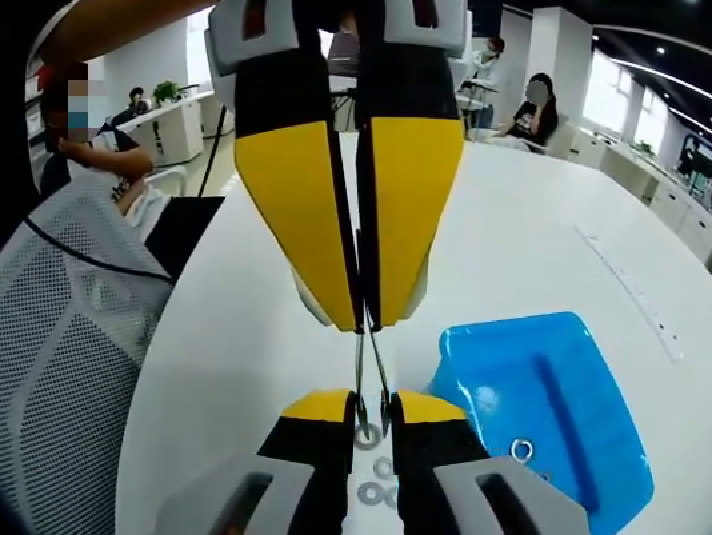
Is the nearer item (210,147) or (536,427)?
(536,427)

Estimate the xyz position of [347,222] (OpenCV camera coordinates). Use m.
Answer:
(-0.002, -0.010, 0.062)

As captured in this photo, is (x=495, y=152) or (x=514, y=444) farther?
(x=495, y=152)

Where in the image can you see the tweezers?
(359, 367)

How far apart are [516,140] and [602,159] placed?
3.937ft

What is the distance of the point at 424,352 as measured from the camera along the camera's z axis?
0.688 feet

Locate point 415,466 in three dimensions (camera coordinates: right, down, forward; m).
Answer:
(0.015, 0.053, 0.060)

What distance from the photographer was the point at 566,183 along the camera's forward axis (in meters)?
0.540

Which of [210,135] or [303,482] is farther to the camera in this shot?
[210,135]

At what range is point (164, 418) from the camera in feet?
0.498

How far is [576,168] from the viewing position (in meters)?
0.677

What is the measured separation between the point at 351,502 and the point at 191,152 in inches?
142.32

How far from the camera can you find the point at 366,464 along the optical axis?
144mm

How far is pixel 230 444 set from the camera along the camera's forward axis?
14.7cm

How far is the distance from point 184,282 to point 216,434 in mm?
170

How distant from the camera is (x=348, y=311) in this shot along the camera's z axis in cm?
6.5

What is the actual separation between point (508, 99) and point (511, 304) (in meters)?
4.449

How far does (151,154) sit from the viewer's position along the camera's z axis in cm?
264.2
